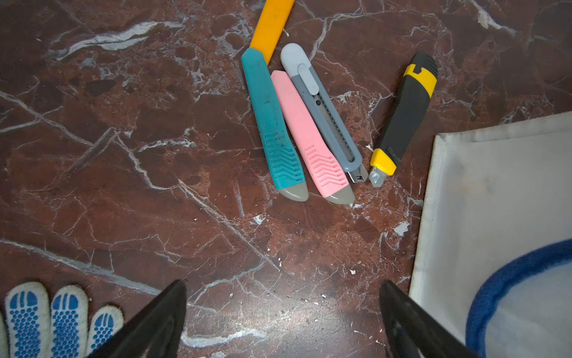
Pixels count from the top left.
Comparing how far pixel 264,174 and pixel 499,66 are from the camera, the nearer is pixel 264,174.
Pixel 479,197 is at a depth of 0.196 m.
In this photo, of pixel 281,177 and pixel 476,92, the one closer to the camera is pixel 281,177.
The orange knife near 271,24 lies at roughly 0.219 m from the camera.
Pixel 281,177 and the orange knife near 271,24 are 0.157 m apart.
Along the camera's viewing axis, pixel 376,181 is 0.234 m out.
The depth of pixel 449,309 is 0.199 m.
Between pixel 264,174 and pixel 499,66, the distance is 0.351 m.
